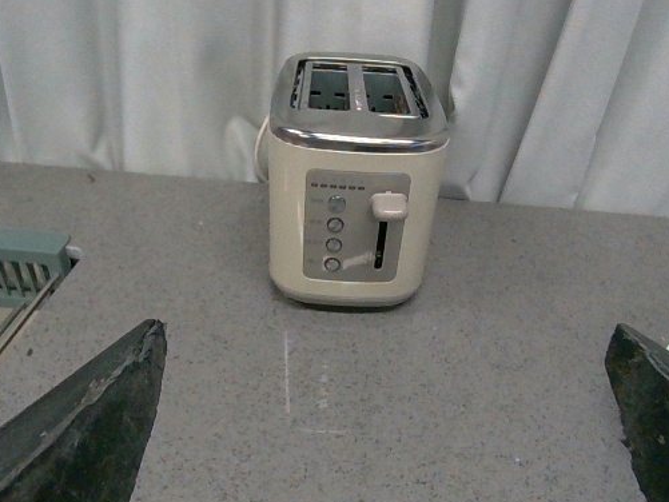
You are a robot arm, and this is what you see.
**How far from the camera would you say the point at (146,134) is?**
Roughly 27.9 in

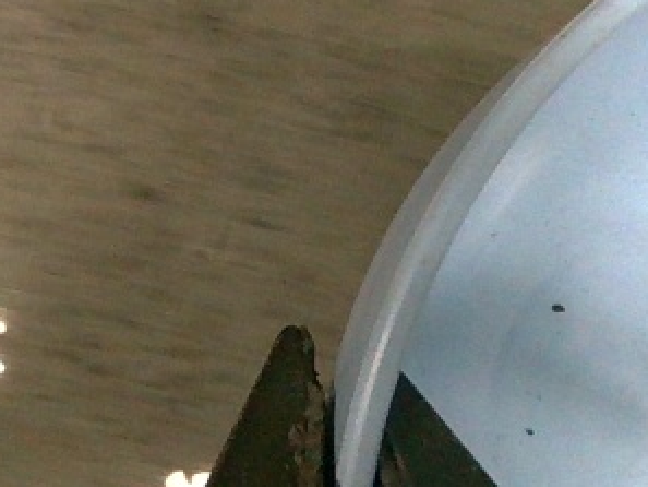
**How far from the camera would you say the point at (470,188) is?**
Roughly 3.1 in

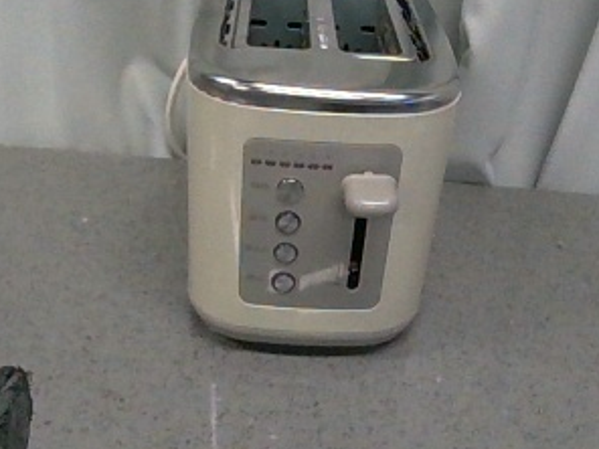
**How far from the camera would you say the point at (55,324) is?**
Roughly 20.6 in

